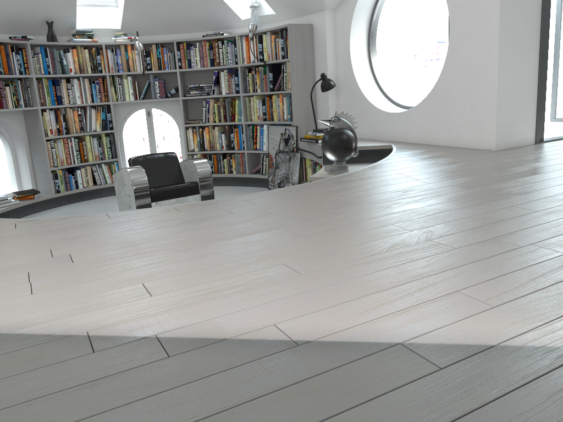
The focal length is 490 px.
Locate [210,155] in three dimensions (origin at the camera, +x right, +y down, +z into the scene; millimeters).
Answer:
(-1020, -590, 6983)

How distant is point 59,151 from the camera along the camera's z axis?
6276 mm

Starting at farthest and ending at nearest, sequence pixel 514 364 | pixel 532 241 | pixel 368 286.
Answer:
pixel 532 241 > pixel 368 286 > pixel 514 364

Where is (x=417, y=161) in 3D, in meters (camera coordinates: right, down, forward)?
(1.05, -0.27, 3.79)

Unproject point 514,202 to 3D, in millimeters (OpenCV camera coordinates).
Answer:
(1141, 30, 2382)

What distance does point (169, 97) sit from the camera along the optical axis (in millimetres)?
6874

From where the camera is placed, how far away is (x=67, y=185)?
6.39 m

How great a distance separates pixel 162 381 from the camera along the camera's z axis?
42.2 inches

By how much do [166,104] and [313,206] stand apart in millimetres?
5137

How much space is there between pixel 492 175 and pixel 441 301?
1951mm

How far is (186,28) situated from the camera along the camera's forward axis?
685 cm

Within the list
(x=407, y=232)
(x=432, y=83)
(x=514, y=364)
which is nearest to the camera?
(x=514, y=364)

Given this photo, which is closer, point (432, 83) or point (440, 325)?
point (440, 325)

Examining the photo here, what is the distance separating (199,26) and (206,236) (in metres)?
5.38

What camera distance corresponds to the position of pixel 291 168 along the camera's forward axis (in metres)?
6.01

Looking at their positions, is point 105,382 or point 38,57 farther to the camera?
point 38,57

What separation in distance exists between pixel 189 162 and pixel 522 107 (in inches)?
125

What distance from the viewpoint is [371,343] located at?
117cm

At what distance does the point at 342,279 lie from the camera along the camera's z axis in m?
1.57

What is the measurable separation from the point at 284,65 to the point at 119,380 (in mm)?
5308

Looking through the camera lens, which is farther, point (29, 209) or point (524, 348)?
point (29, 209)

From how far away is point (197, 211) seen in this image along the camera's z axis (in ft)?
8.58

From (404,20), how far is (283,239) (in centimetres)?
3290
